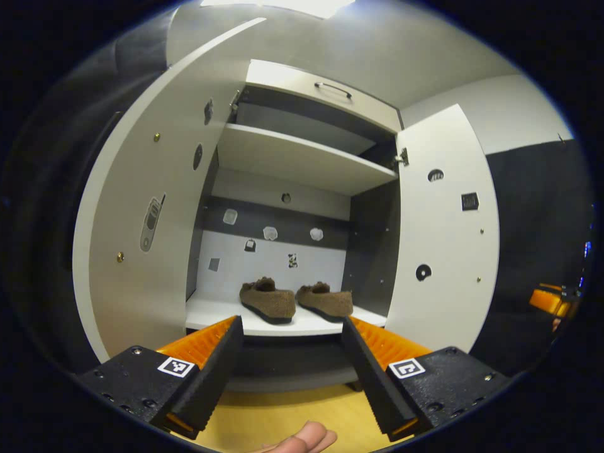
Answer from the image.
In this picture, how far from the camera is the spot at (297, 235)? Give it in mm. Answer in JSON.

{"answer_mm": 641}

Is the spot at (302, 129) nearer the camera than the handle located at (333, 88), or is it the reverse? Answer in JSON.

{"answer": "handle located at (333, 88)"}

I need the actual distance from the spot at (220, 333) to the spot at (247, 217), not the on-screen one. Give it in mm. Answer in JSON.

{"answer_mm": 513}

